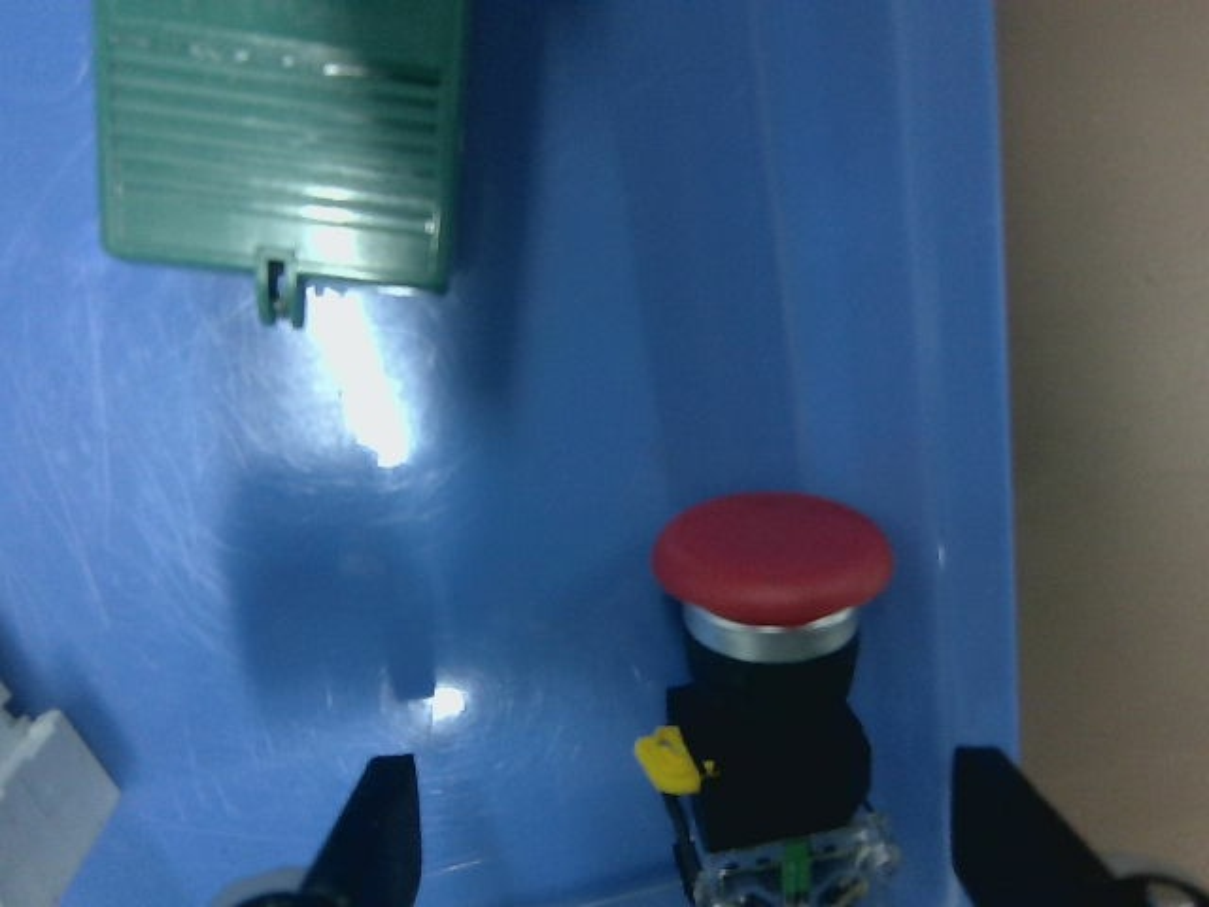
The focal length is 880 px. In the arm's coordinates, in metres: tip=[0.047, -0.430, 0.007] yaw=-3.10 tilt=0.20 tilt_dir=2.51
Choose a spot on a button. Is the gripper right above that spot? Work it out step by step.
Button: pixel (773, 569)
Spot straight below the gripper: (677, 771)
Offset right in the picture ≈ 0.013 m
Offset up in the picture ≈ 0.045 m
Picture right, in the arm's axes = (cos(yaw), sin(yaw)) = (cos(-3.10), sin(-3.10)) = (-0.999, -0.042)
Picture up, in the arm's axes = (-sin(yaw), cos(yaw)) = (0.042, -0.999)
Move = offset right × picture right + offset up × picture up = 0.013 × (-0.999, -0.042) + 0.045 × (0.042, -0.999) = (-0.011, -0.046) m
New position = tip + move = (0.047, -0.430) + (-0.011, -0.046) = (0.036, -0.476) m
Length of the move = √((-0.011)² + (-0.046)²) = 0.047 m
Lined up (within 0.02 m)? 0.047 ≥ 0.02, so no
